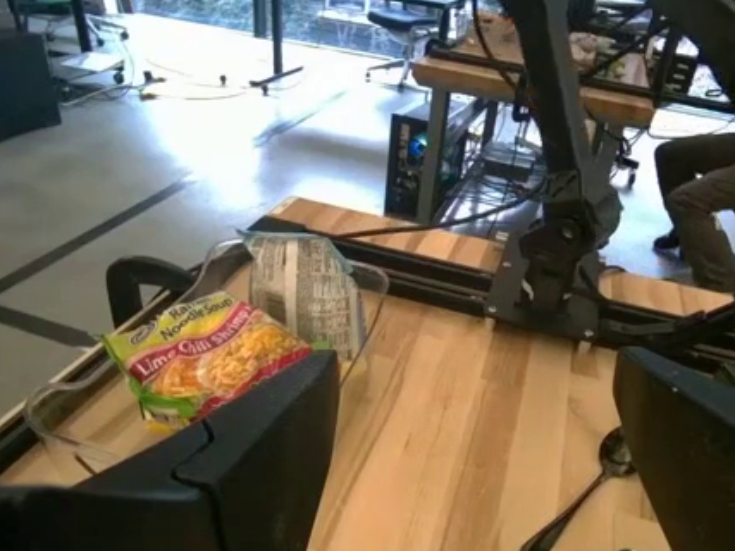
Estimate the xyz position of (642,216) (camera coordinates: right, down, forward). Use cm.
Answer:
(145.9, -31.7, 280.1)

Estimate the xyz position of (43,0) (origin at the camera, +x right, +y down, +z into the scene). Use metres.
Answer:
(-2.407, -2.063, 4.477)

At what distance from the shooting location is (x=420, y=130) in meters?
2.54

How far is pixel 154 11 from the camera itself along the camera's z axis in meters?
5.28

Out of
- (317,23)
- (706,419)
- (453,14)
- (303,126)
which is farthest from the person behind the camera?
(317,23)

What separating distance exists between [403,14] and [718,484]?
5141mm

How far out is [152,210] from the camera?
270.1 cm

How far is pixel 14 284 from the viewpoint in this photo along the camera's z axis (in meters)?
2.16

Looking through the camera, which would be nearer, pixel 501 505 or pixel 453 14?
pixel 501 505

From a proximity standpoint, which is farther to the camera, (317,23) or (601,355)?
(317,23)

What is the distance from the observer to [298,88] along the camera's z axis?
15.180ft

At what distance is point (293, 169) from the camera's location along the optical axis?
3194 mm

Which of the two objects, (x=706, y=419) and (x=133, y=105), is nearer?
(x=706, y=419)

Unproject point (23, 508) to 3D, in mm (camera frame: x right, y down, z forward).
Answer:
(-21, 14, 37)

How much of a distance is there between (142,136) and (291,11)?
2225mm

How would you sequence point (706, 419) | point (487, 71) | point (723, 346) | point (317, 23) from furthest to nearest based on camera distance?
point (317, 23) → point (487, 71) → point (723, 346) → point (706, 419)

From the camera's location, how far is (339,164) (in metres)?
3.31

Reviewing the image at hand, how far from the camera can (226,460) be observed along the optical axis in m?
0.07

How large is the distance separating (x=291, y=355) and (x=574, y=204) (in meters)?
0.30

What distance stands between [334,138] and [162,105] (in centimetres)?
127.0

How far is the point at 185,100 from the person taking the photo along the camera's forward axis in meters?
4.14

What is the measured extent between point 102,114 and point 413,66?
106.44 inches

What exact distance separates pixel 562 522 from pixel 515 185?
2429 millimetres
